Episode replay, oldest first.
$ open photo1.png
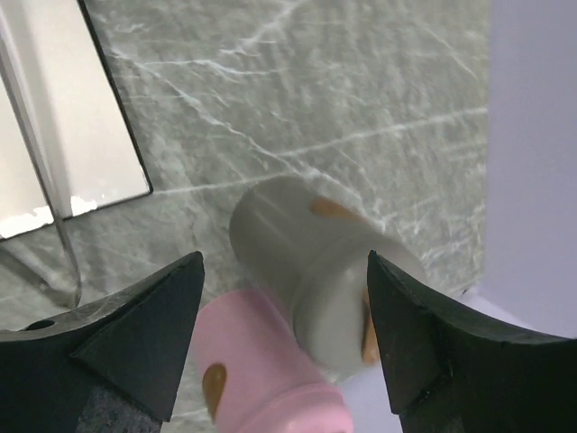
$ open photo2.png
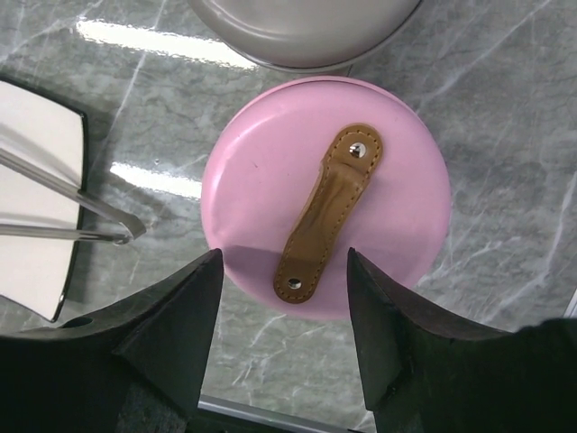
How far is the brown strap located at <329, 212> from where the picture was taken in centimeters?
Maybe 13.3 cm.
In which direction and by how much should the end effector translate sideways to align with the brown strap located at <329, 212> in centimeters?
1.8 cm right or so.
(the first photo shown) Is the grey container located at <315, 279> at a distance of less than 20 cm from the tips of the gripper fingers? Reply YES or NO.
YES.
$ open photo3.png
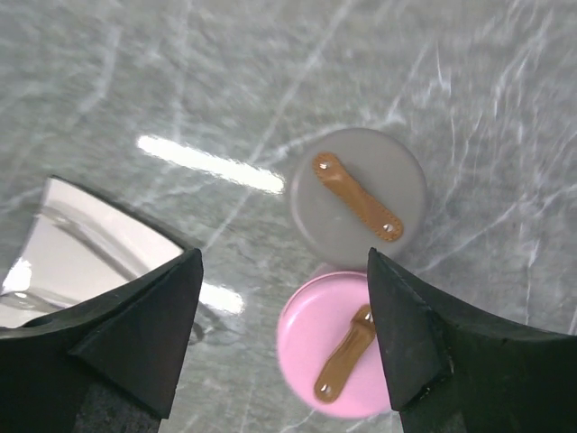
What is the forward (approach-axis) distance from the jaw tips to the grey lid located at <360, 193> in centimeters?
9.0 cm or so.
